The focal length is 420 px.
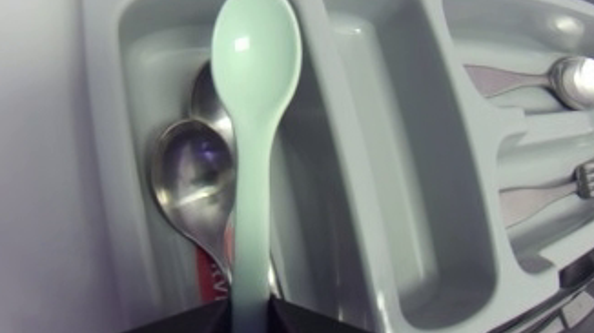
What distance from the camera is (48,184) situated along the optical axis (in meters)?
0.12

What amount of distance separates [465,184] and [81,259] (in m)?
0.13

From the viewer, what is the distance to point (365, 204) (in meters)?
0.12

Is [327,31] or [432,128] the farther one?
[432,128]

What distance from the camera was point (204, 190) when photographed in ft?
0.42

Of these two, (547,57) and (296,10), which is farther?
(547,57)

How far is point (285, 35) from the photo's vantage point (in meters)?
0.12

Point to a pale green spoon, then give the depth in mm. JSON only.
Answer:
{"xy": [257, 40], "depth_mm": 116}

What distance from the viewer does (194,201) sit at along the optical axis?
126 mm

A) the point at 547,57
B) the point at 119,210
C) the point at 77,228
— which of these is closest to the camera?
the point at 119,210

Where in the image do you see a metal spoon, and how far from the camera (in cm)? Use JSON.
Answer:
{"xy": [190, 166], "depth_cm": 12.6}

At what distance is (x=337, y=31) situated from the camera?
16.2 cm

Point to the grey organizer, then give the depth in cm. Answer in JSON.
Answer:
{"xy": [407, 148], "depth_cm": 15.8}

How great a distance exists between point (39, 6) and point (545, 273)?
8.77 inches

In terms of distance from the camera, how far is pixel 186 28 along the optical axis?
0.14 meters

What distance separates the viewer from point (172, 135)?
126mm

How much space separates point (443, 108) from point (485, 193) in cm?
3.4

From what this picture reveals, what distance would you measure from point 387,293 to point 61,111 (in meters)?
0.12

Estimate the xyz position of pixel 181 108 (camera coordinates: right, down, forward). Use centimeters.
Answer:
(-4.1, -2.1, 14.2)

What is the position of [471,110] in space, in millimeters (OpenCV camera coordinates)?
(62, -21, 137)
